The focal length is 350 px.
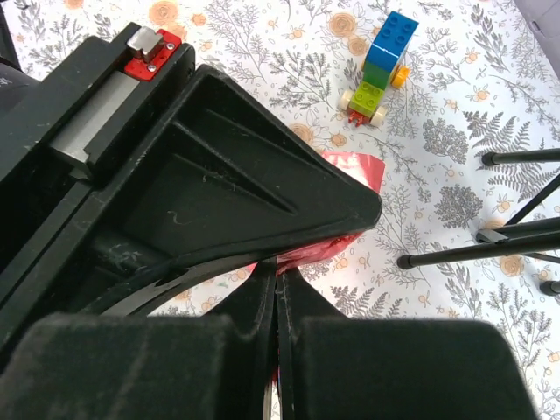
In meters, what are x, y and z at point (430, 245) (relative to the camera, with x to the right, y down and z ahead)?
(0.195, 0.041, 0.443)

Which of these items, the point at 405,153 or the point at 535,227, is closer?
the point at 535,227

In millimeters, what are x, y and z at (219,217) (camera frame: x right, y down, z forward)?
(-19, 1, 108)

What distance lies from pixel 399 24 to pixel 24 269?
1.286 feet

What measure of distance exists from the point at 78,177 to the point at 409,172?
0.432 metres

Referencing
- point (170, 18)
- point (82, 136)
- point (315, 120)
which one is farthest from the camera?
point (170, 18)

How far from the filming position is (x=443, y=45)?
1.588ft

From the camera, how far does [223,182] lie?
0.112 metres

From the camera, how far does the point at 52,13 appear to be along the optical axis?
1.686 ft

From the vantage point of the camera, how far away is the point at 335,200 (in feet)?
0.399

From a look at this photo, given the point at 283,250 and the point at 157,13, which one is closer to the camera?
the point at 283,250

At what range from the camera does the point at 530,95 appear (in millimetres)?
469

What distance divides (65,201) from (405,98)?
477 millimetres

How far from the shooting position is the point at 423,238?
1.459 feet

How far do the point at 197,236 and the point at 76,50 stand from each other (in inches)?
2.34

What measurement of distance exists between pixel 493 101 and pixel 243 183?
0.493m

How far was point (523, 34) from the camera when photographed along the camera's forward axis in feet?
1.582

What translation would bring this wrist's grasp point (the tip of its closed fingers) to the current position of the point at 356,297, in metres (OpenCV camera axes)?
(0.098, 0.087, 0.287)

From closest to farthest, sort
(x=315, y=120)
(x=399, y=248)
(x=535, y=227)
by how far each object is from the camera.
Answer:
(x=535, y=227)
(x=399, y=248)
(x=315, y=120)

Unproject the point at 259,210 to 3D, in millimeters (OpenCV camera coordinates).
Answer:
(-7, -1, 113)

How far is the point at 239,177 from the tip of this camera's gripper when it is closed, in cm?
5.2

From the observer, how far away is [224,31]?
49.9 cm

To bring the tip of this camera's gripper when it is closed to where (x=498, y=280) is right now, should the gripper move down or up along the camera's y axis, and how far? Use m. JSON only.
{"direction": "down", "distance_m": 0.066}

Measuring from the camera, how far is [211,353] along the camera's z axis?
33 mm

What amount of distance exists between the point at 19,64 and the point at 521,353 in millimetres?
794

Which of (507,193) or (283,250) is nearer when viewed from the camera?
(283,250)

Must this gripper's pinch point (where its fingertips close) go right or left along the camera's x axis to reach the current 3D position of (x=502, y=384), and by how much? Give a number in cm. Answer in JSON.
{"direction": "right", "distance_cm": 2.1}
